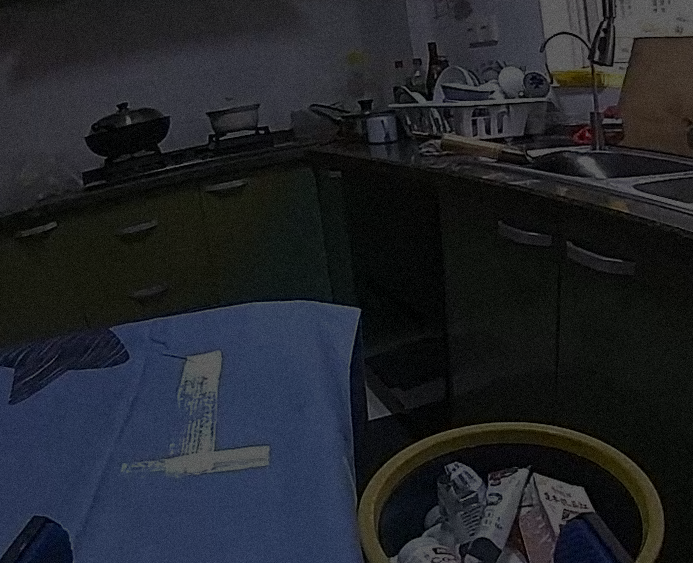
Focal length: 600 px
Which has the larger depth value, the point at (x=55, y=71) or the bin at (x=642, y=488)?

The point at (x=55, y=71)

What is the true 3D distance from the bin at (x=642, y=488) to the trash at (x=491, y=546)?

About 129 millimeters

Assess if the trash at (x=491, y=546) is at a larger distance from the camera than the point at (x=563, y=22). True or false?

False

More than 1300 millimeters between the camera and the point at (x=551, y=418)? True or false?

False

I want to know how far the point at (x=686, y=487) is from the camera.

About 642 millimeters

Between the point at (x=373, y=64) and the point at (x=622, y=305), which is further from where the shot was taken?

The point at (x=373, y=64)

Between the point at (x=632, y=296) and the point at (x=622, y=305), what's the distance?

About 26 millimeters

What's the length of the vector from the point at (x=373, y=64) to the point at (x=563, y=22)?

About 1019 millimeters

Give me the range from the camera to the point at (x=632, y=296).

About 706 millimeters

